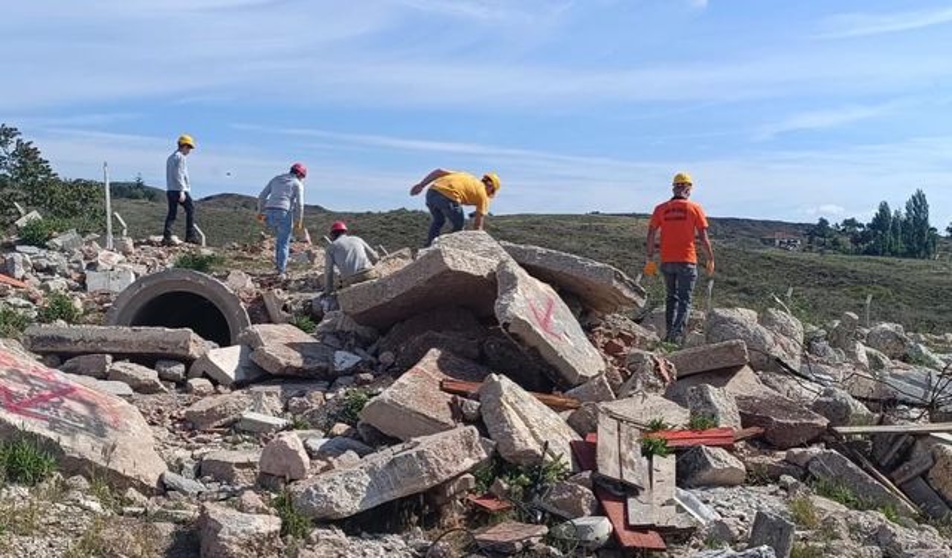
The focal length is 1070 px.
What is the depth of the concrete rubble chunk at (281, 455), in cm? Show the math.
Edge pixels: (258, 462), (310, 462)
Actual size ≈ 29.1 cm
Size in the image = 310 - 258 = 52 px
Depth = focal length * actual size / size in the image = 1070 * 29.1 / 52 = 598.8 cm
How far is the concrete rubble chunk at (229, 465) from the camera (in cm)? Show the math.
Edge pixels: (198, 467), (258, 467)
Actual size ≈ 33.9 cm
Size in the image = 258 - 198 = 60 px
Depth = focal length * actual size / size in the image = 1070 * 33.9 / 60 = 604.5 cm
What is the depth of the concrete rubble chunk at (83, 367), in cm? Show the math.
Edge pixels: (60, 366), (106, 375)
Actual size ≈ 35.1 cm
Size in the image = sqrt((106 - 60)^2 + (375 - 366)^2) = 47 px
Depth = focal length * actual size / size in the image = 1070 * 35.1 / 47 = 799.1 cm
